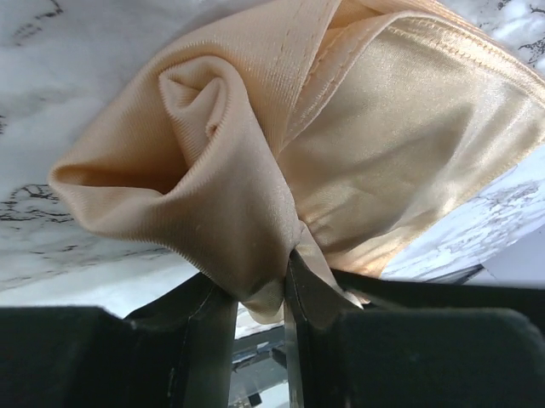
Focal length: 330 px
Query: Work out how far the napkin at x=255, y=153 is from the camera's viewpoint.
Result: 8.6 cm.
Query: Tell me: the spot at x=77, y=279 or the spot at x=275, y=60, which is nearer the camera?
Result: The spot at x=275, y=60.
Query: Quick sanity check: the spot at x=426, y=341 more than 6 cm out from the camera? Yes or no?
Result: No.
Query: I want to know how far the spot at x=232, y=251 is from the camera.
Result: 10.4 cm.
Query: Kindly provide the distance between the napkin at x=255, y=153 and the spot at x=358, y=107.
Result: 4.3 cm.
